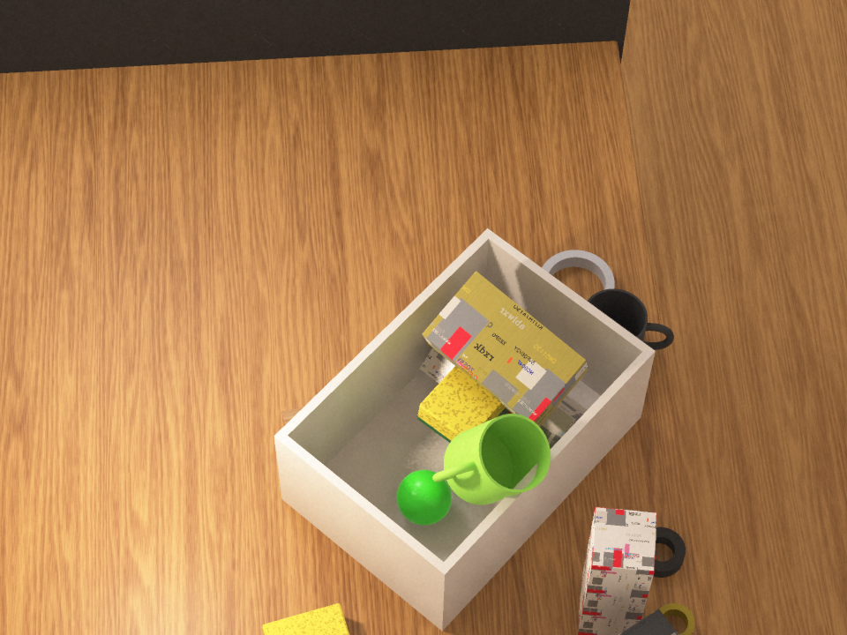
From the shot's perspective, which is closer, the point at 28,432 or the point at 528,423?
the point at 528,423

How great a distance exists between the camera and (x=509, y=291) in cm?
252.3

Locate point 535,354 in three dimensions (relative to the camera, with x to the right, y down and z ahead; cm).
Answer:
(13.0, 4.4, 235.3)

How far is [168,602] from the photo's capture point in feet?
7.884

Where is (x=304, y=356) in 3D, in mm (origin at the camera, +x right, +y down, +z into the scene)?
(-151, 50, 2573)

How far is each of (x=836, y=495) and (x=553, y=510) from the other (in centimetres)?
112.3

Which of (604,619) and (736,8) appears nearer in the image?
(604,619)

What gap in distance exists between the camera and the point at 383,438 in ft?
8.241

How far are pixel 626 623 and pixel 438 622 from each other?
8.66 inches

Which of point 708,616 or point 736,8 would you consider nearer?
point 708,616

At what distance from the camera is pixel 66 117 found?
275.8 centimetres

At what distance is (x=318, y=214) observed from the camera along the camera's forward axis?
8.799 feet

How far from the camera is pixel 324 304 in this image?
102.84 inches

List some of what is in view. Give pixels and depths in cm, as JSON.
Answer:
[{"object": "box", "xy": [505, 350], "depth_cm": 235.9}, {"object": "mug", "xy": [495, 459], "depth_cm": 236.5}]

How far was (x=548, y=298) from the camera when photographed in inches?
96.92

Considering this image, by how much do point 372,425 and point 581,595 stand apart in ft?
1.142

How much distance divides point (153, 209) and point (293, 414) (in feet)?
1.234

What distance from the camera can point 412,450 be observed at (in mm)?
2504
